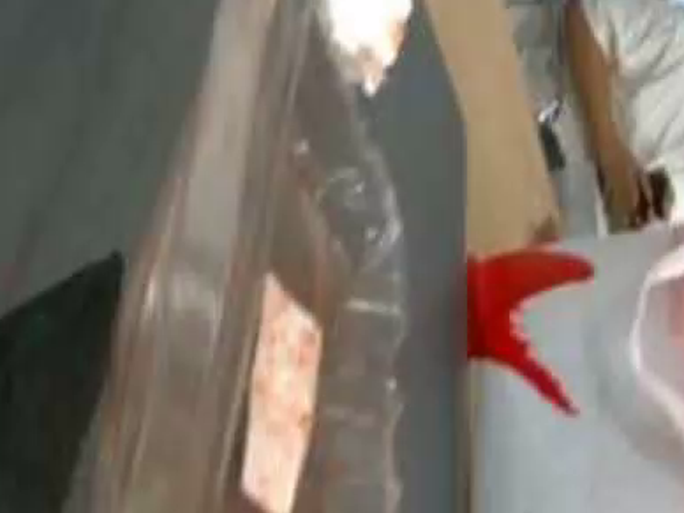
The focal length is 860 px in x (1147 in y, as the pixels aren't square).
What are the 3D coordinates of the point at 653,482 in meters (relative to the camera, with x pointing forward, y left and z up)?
(0.394, -0.146, -0.080)

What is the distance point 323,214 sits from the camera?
0.33m

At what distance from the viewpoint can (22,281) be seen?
189mm

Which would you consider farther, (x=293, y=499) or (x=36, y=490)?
(x=293, y=499)

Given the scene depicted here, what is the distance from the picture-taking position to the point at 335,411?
0.951 feet

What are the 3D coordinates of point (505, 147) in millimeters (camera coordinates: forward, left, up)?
(732, -140, 69)

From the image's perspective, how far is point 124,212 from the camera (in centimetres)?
22.5

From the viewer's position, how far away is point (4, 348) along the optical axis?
9.6 centimetres

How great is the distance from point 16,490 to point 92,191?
12.7 cm

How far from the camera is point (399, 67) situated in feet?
1.53

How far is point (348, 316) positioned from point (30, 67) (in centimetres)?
14.2

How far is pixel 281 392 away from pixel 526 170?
592 millimetres

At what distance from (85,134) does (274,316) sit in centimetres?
8.2

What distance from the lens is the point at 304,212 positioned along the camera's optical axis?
321mm

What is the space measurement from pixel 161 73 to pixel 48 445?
15.9 centimetres

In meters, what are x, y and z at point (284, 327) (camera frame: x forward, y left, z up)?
(0.280, 0.018, -0.017)

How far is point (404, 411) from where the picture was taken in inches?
15.93

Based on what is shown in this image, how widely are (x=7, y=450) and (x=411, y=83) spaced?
0.41m

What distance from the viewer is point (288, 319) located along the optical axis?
0.28 metres
